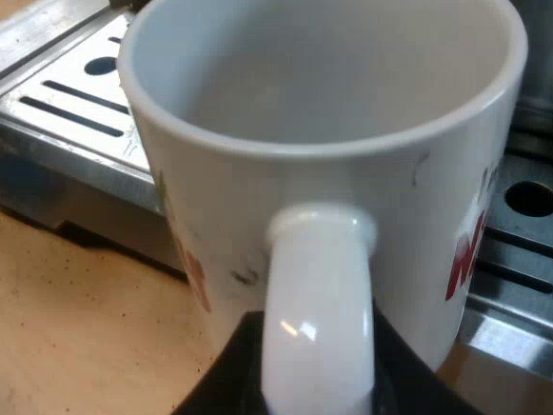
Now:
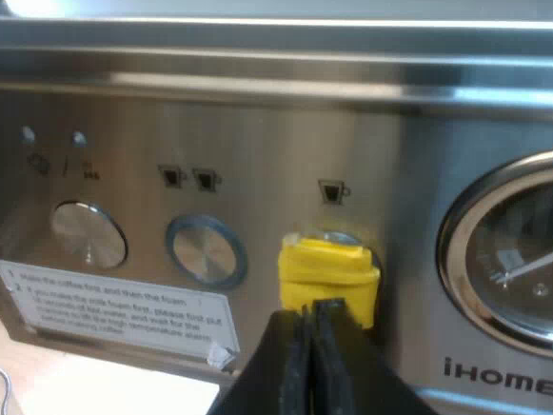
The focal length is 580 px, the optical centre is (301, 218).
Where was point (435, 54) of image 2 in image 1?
out of view
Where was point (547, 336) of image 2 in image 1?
out of view
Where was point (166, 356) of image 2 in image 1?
out of view
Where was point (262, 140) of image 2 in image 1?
out of view
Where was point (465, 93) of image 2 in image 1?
out of view
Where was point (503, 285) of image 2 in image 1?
out of view
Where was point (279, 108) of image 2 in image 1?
out of view
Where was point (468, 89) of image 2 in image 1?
out of view
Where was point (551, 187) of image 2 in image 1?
out of view
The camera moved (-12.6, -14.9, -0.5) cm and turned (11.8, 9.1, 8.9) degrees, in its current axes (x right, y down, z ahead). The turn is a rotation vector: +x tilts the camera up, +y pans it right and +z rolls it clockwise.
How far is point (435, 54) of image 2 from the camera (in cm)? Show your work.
Same point in image 1: out of view, so can't triangulate
Depth ≈ 9.9 cm
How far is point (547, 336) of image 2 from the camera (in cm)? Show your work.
Same point in image 1: out of view, so can't triangulate
Depth ≈ 11.9 cm
